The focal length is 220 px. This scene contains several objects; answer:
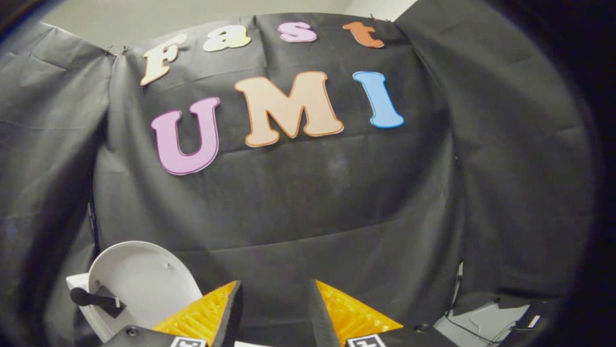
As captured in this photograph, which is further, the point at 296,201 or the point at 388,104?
the point at 388,104

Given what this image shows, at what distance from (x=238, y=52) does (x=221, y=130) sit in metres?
0.422

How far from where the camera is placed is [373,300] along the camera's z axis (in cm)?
67.2

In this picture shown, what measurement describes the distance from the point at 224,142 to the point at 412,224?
76.8 cm

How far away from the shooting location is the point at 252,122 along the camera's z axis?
703mm

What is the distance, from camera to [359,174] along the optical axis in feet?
2.435

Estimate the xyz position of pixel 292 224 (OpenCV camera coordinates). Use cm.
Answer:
(-4.7, 19.1, 69.0)

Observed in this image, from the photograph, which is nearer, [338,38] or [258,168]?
[258,168]

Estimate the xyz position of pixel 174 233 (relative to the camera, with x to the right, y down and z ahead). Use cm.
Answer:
(-45.8, 22.7, 62.6)

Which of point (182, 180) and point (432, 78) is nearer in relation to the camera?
point (182, 180)

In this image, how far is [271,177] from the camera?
700 millimetres

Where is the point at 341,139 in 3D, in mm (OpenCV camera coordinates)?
(118, -137, 748)

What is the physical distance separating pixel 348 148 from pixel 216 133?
0.455m

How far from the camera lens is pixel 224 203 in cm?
67.2

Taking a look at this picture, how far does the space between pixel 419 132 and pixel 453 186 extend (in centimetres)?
29.8

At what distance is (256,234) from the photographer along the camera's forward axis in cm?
66.7

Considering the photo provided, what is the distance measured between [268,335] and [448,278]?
81.3 centimetres

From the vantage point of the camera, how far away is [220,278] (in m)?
0.612

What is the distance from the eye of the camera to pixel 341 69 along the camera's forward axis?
0.802m

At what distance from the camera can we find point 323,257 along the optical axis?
0.684 m

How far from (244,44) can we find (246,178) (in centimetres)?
67.3
